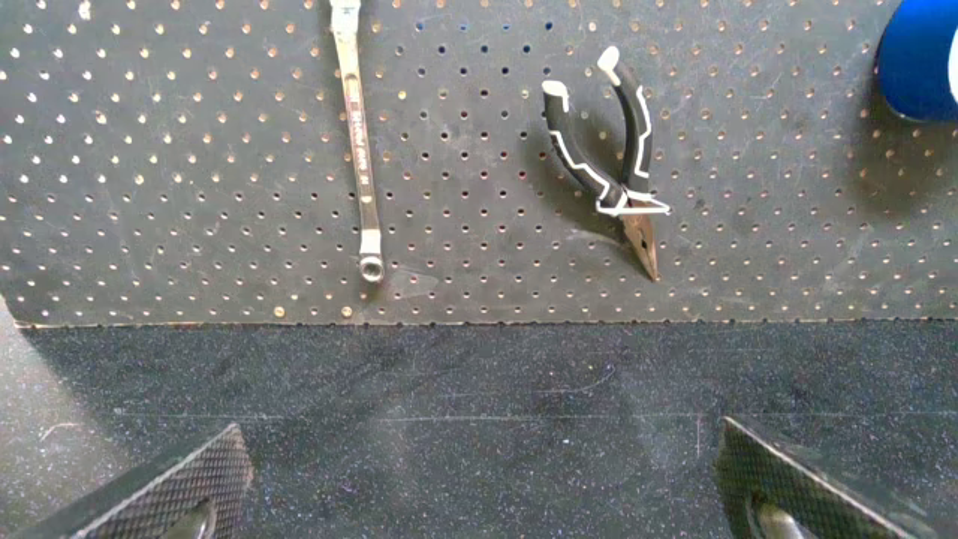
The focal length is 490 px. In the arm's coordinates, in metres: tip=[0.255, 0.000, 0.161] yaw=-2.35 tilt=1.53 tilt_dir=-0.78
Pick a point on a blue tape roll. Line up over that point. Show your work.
Blue tape roll: at (921, 60)
Spot straight below the gripper: below the picture
Gap right in the picture ≈ 0.243 m
Gap up in the picture ≈ 0.250 m
Picture right, in the arm's axes = (cos(yaw), sin(yaw)) = (cos(-2.35), sin(-2.35)) = (-0.703, -0.711)
Picture up, in the arm's axes = (-sin(yaw), cos(yaw)) = (0.711, -0.703)
Move = gap right * picture right + gap up * picture up = 0.243 * (-0.703, -0.711) + 0.250 * (0.711, -0.703) = (0.007, -0.349) m
Goal = tip + move = (0.255, 0.000) + (0.007, -0.349) = (0.262, -0.349) m
Distance to move = sqrt(0.007^2 + (-0.349)^2) = 0.349 m
Already lined up (within 0.02 m)? 0.349 >= 0.02, so no
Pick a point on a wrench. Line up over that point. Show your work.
Wrench: at (357, 135)
Spot straight below the gripper: below the picture
Gap right in the picture ≈ -0.088 m
Gap up in the picture ≈ 0.246 m
Picture right, in the arm's axes = (cos(yaw), sin(yaw)) = (cos(-2.35), sin(-2.35)) = (-0.703, -0.711)
Picture up, in the arm's axes = (-sin(yaw), cos(yaw)) = (0.711, -0.703)
Move = gap right * picture right + gap up * picture up = -0.088 * (-0.703, -0.711) + 0.246 * (0.711, -0.703) = (0.237, -0.110) m
Goal = tip + move = (0.255, 0.000) + (0.237, -0.110) = (0.492, -0.110) m
Distance to move = sqrt(0.237^2 + (-0.110)^2) = 0.261 m
Already lined up (within 0.02 m)? 0.261 >= 0.02, so no
